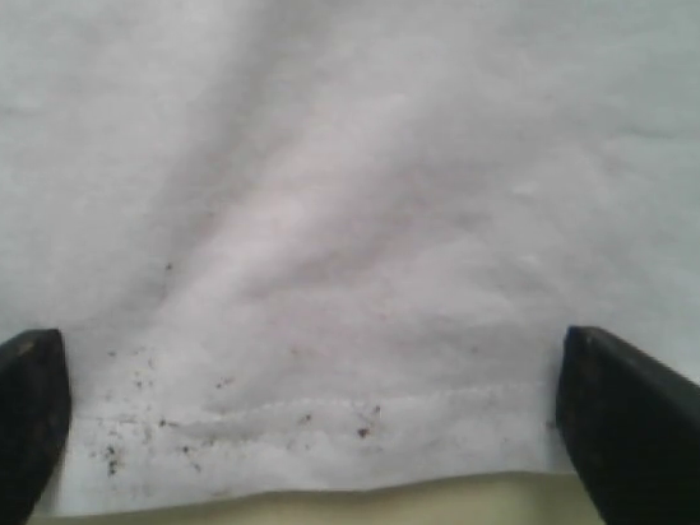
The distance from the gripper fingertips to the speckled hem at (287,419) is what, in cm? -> roughly 1.0 cm
